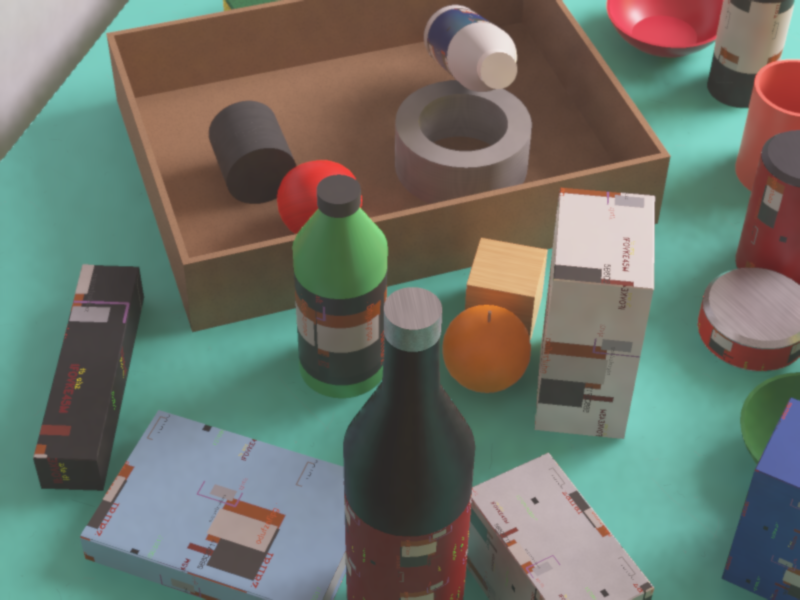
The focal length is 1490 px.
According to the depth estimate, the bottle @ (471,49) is 1.22 m from the camera.
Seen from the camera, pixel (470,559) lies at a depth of 1.00 m.
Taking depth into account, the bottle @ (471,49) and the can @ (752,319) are 0.32 m apart.
